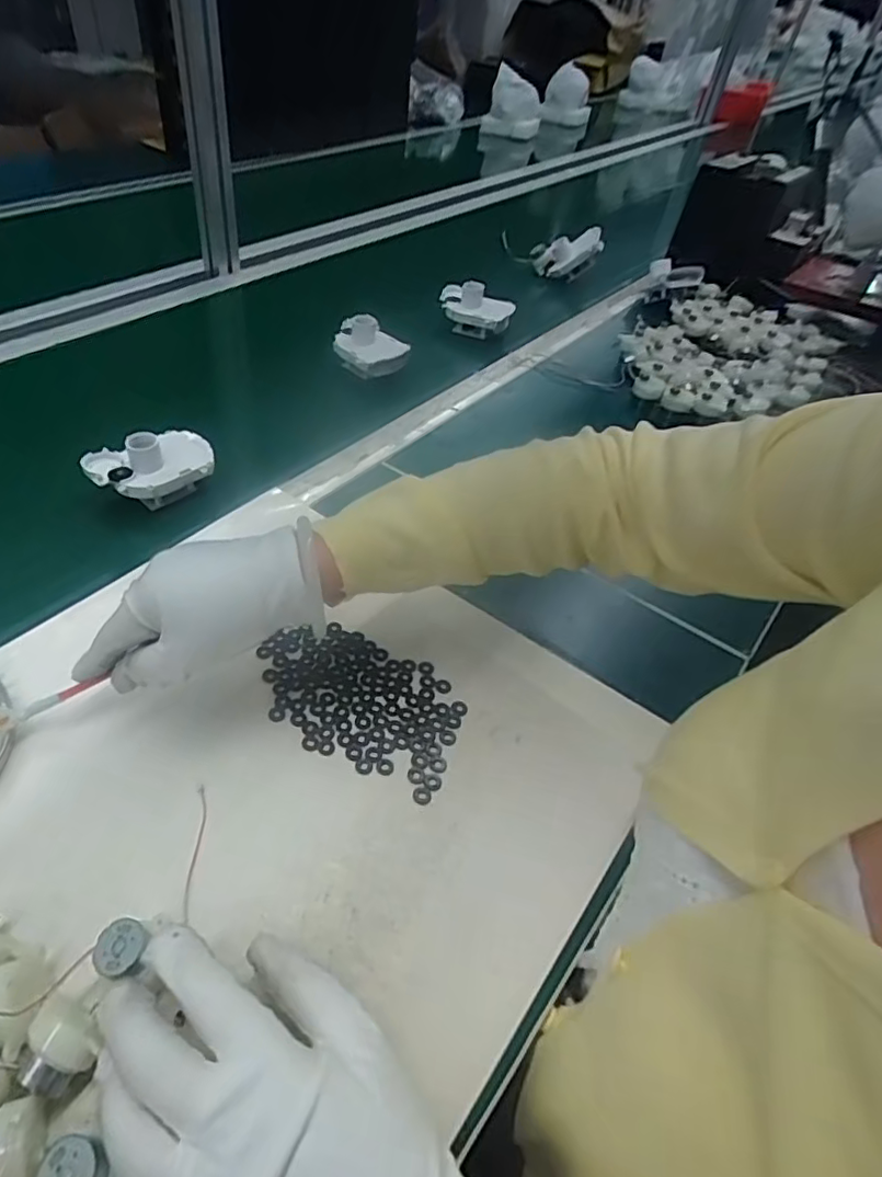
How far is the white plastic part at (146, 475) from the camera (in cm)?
54.6
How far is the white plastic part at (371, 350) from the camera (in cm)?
73.3
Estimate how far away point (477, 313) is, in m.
0.807
